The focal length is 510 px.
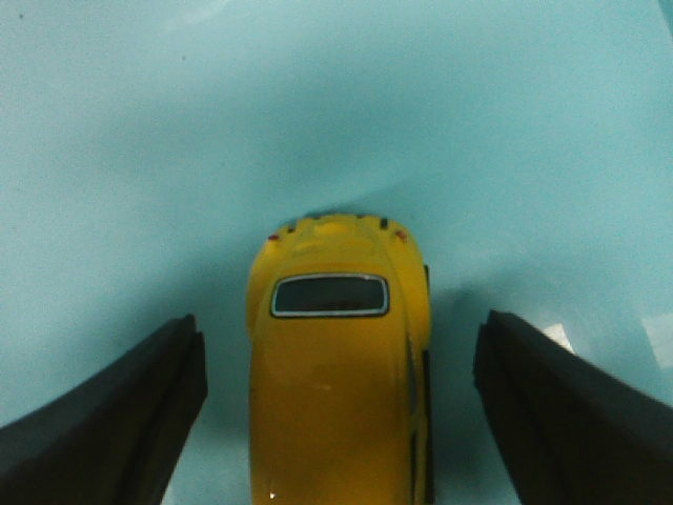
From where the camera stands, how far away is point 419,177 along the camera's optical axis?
0.149m

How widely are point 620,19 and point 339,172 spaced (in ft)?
0.295

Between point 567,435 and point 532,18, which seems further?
point 532,18

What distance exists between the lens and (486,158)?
148 mm

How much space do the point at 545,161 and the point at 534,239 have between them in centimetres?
2.2

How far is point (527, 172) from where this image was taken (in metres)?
0.146

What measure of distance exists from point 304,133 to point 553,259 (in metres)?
0.080

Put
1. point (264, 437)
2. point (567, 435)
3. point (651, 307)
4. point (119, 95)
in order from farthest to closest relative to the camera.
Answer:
point (119, 95) → point (651, 307) → point (264, 437) → point (567, 435)

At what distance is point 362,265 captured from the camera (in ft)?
0.384

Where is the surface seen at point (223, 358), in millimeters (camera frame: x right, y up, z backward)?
(-33, -38, -151)

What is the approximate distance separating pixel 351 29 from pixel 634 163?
0.291ft

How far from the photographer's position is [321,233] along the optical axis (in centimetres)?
12.9

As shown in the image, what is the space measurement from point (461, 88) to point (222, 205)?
0.256ft

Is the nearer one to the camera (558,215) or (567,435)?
(567,435)

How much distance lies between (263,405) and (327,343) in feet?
0.059

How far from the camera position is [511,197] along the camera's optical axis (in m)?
0.146

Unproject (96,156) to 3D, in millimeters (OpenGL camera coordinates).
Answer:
(-75, 23, -161)

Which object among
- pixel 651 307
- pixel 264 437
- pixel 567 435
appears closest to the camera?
pixel 567 435

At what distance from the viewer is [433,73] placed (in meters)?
0.151

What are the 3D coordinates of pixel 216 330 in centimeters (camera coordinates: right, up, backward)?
(-3.6, -3.0, -15.2)

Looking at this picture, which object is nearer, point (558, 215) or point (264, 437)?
point (264, 437)

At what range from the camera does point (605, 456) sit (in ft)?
0.231

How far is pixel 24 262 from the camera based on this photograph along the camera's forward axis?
0.161 meters
